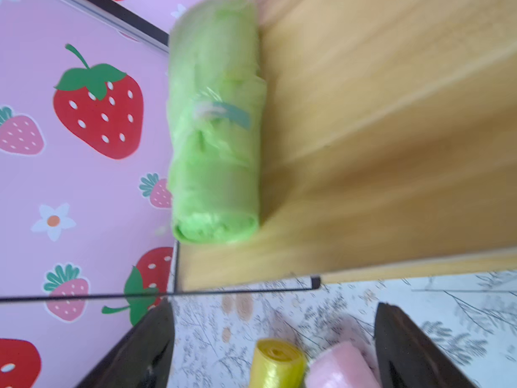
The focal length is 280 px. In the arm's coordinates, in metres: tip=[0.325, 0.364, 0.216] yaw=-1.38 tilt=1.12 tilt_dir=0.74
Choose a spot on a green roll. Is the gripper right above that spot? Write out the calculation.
Green roll: at (215, 104)
Going straight down, the gripper lands at: (465, 311)
Offset right in the image ≈ -0.023 m
Offset up in the image ≈ 0.087 m
Image right, in the arm's axes = (cos(yaw), sin(yaw)) = (cos(-1.38), sin(-1.38)) = (0.190, -0.982)
Image up, in the arm's axes = (-sin(yaw), cos(yaw)) = (0.982, 0.190)
Move = offset right × image right + offset up × image up = -0.023 × (0.190, -0.982) + 0.087 × (0.982, 0.190) = (0.081, 0.039) m
Target = tip + move = (0.325, 0.364) + (0.081, 0.039) = (0.406, 0.403) m
Length of the move = √(0.081² + 0.039²) = 0.090 m
Lined up (within 0.02 m)? 0.090 ≥ 0.02, so no
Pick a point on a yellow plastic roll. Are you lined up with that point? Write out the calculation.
Yellow plastic roll: at (280, 361)
Going straight down, the gripper lands at: (465, 311)
Offset right in the image ≈ -0.166 m
Offset up in the image ≈ -0.047 m
Image right, in the arm's axes = (cos(yaw), sin(yaw)) = (cos(-1.38), sin(-1.38)) = (0.190, -0.982)
Image up, in the arm's axes = (-sin(yaw), cos(yaw)) = (0.982, 0.190)
Move = offset right × image right + offset up × image up = -0.166 × (0.190, -0.982) + (-0.047) × (0.982, 0.190) = (-0.078, 0.154) m
Target = tip + move = (0.325, 0.364) + (-0.078, 0.154) = (0.247, 0.518) m
Length of the move = √((-0.078)² + 0.154²) = 0.173 m
Lined up (within 0.02 m)? 0.173 ≥ 0.02, so no
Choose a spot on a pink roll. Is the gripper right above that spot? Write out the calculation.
Pink roll: at (342, 386)
Going straight down, the gripper lands at: (465, 311)
Offset right in the image ≈ -0.089 m
Offset up in the image ≈ -0.053 m
Image right, in the arm's axes = (cos(yaw), sin(yaw)) = (cos(-1.38), sin(-1.38)) = (0.190, -0.982)
Image up, in the arm's axes = (-sin(yaw), cos(yaw)) = (0.982, 0.190)
Move = offset right × image right + offset up × image up = -0.089 × (0.190, -0.982) + (-0.053) × (0.982, 0.190) = (-0.069, 0.077) m
Target = tip + move = (0.325, 0.364) + (-0.069, 0.077) = (0.256, 0.441) m
Length of the move = √((-0.069)² + 0.077²) = 0.103 m
Lined up (within 0.02 m)? 0.103 ≥ 0.02, so no
